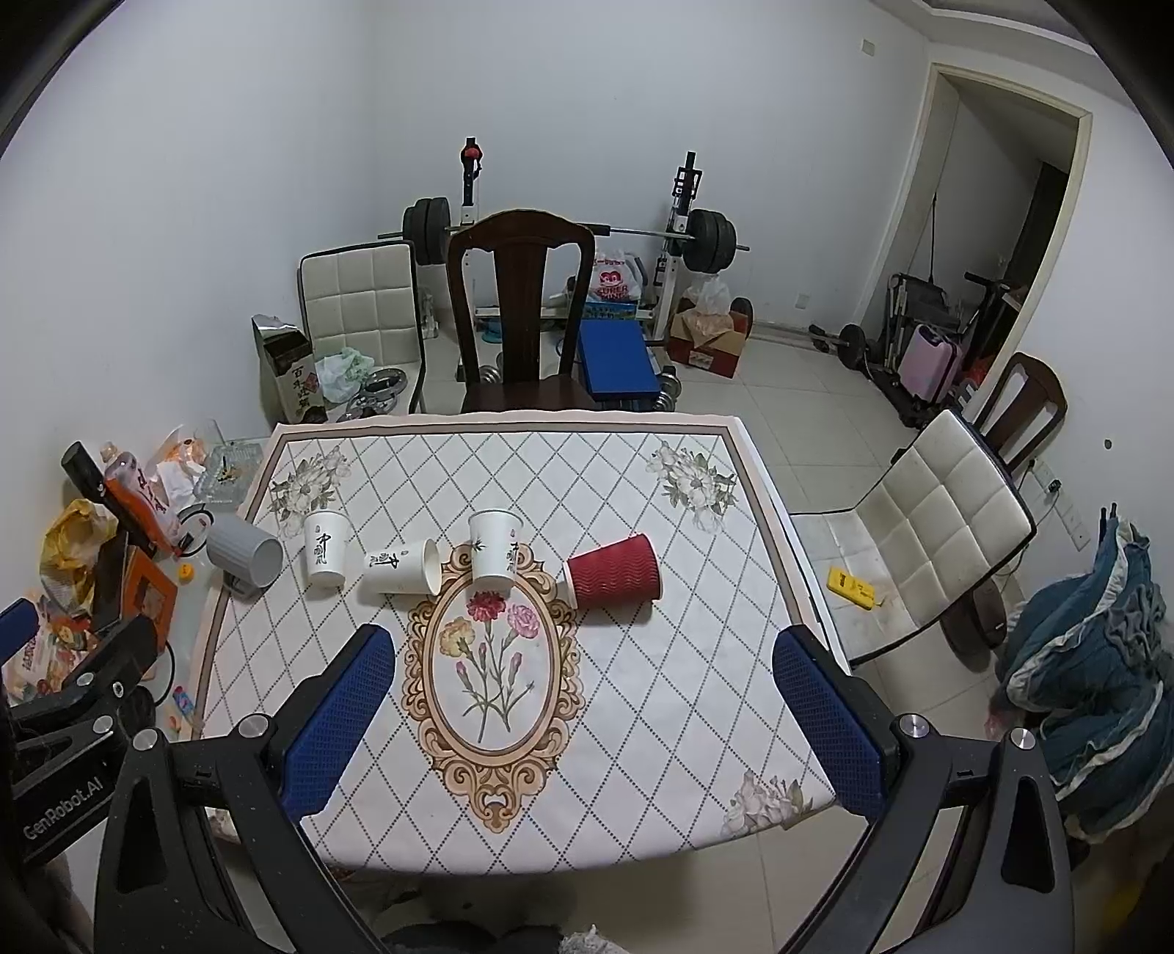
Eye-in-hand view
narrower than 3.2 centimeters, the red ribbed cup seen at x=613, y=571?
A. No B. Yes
A

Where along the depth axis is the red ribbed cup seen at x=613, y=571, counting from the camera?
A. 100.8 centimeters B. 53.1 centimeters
B

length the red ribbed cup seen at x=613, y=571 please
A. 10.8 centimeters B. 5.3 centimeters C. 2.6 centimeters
A

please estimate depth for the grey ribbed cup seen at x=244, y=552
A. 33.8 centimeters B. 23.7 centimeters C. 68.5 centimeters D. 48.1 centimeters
D

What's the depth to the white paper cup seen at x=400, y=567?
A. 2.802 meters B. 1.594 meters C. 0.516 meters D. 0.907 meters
C

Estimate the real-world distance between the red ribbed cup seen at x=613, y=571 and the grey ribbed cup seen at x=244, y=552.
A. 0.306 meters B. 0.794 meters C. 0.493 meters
C

